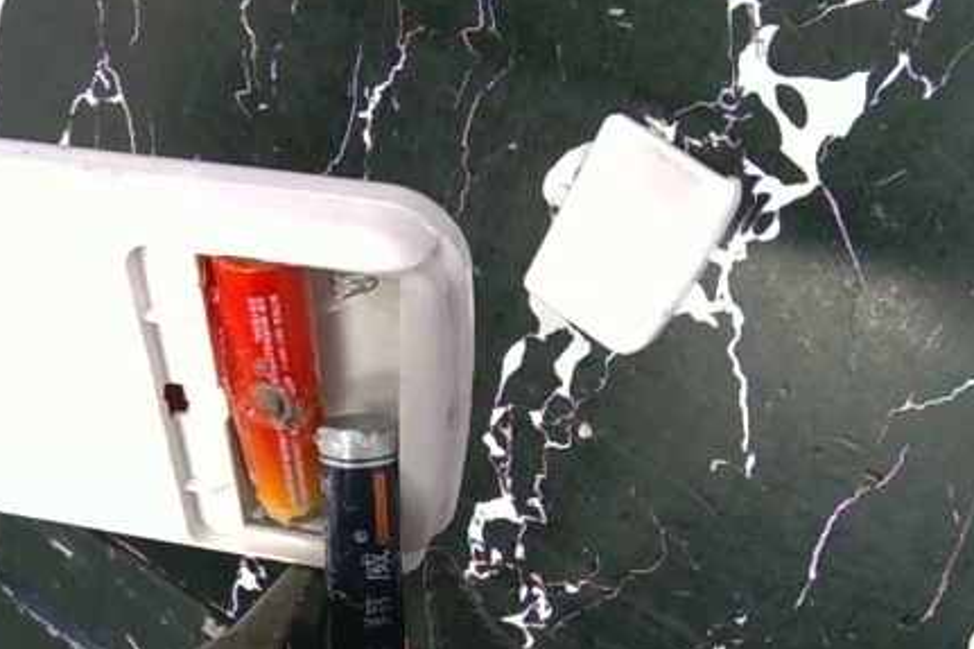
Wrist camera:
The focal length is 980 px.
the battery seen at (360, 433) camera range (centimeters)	11.7
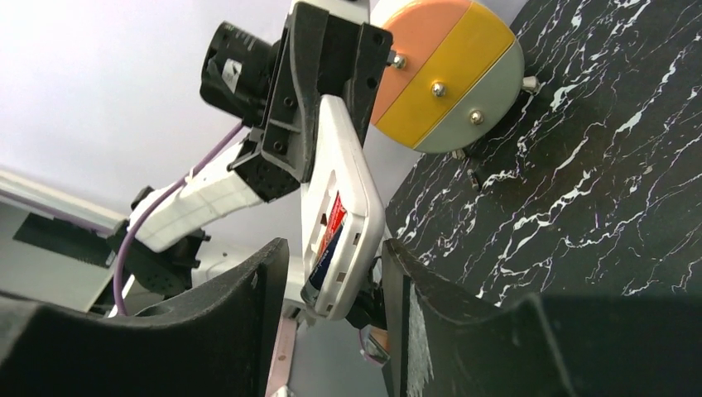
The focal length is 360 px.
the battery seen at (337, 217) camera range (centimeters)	12.8
